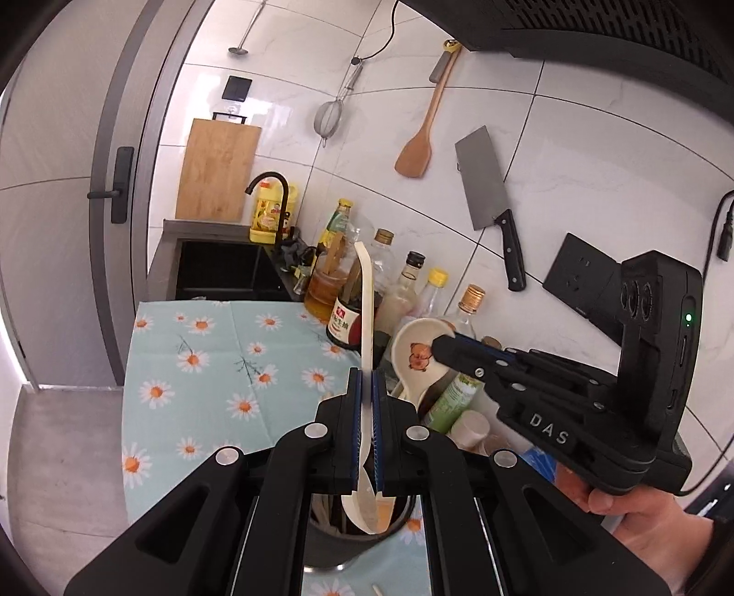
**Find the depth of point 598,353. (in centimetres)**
Depth: 28.5 centimetres.

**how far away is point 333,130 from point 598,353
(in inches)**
Estimated: 36.4 inches.

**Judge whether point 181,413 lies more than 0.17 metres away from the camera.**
Yes

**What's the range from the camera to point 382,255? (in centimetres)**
Roughly 55.0 centimetres from the viewpoint.

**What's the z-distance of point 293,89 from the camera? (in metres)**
I'd say 0.764 metres.

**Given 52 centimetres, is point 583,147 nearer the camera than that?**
Yes

